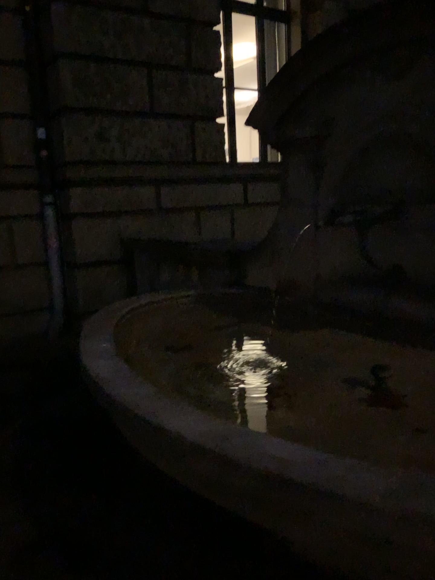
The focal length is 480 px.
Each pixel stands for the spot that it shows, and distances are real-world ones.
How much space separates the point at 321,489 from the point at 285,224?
2068 mm

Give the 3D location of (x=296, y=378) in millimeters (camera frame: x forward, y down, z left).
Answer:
(3051, 597, -506)

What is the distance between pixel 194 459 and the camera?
4.59ft

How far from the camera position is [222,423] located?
4.60ft

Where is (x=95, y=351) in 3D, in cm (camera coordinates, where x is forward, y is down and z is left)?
(205, 29, 51)

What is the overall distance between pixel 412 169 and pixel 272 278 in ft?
3.70

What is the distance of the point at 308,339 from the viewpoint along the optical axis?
2945 mm

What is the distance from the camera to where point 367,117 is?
244 centimetres

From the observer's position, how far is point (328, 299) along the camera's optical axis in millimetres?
2787

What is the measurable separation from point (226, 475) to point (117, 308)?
176 cm

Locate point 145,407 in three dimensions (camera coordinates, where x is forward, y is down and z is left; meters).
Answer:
(1.53, 0.39, 0.23)

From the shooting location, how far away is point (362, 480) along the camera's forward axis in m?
1.10

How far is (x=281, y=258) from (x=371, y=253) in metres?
0.65

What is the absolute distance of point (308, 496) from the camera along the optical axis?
116 cm

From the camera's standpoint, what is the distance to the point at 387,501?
1045mm

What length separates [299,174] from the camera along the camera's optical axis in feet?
9.25

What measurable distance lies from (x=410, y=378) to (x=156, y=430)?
5.16 feet
